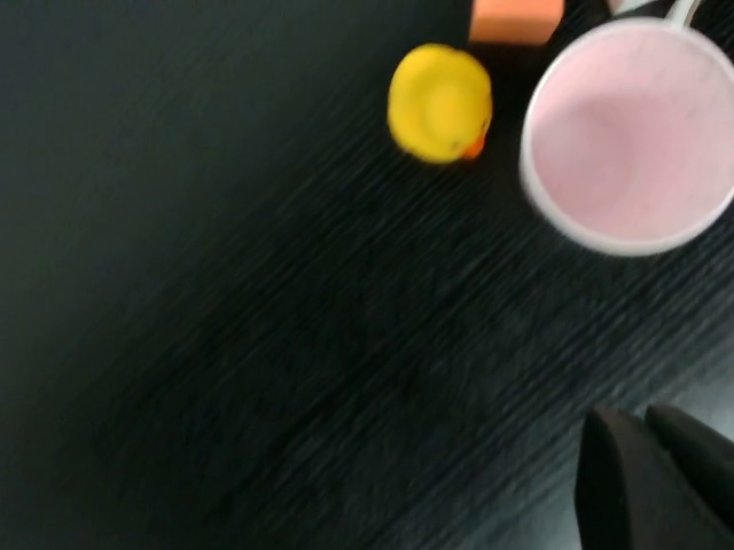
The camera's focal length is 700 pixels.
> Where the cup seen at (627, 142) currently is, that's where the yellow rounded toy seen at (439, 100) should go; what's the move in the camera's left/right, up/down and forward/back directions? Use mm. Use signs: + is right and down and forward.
(+83, +20, -2)
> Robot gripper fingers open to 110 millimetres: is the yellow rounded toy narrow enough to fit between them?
yes
